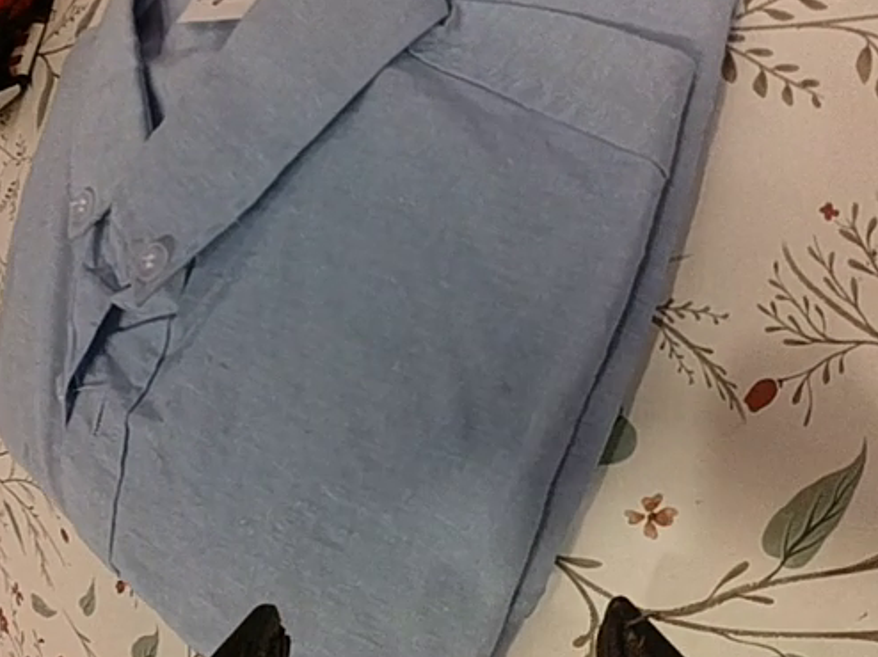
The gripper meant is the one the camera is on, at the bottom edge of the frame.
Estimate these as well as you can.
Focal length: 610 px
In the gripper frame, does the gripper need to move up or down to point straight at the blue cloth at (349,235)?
You'd move up.
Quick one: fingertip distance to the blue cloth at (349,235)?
The fingertips are 108 mm from the blue cloth.
